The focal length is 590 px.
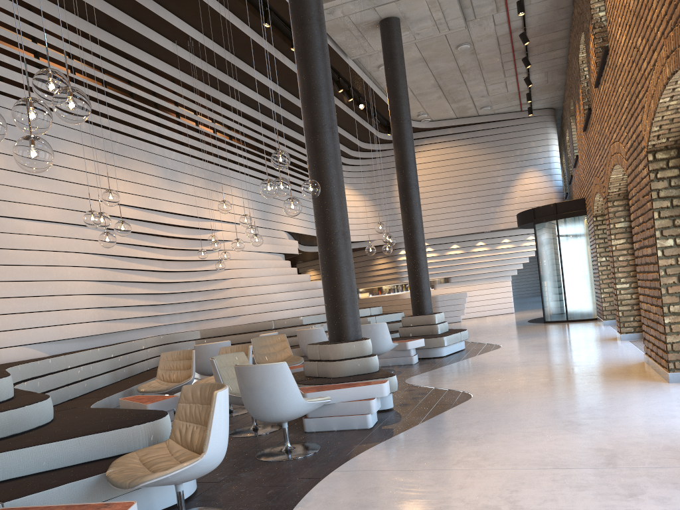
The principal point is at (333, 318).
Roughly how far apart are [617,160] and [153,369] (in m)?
7.59

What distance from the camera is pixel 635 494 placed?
300 cm

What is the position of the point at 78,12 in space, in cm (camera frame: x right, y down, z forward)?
(-342, -411, 786)

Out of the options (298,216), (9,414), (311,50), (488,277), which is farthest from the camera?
(488,277)

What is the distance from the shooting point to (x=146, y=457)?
347cm

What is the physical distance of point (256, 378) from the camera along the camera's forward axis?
442cm

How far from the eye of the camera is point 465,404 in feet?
18.9

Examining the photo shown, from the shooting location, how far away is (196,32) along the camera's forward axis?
9454 millimetres

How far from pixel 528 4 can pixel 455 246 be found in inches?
346

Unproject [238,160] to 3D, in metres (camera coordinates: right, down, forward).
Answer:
(-1.90, -3.18, 11.79)

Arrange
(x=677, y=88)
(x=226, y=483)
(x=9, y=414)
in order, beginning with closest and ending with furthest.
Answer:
(x=9, y=414), (x=226, y=483), (x=677, y=88)

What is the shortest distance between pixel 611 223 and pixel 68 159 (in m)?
7.90

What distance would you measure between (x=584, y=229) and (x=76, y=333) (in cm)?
1088

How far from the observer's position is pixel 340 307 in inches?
250

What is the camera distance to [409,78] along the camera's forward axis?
45.4ft

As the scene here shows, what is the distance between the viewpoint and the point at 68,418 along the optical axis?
423cm

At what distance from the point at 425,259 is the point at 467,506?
7.75m

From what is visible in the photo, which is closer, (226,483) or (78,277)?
(226,483)

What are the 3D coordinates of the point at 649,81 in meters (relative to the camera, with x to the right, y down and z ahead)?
(2.76, -2.07, 5.11)

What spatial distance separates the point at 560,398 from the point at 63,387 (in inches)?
210

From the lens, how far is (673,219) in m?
5.51

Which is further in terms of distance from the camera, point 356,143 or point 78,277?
point 356,143

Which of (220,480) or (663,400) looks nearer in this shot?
(220,480)
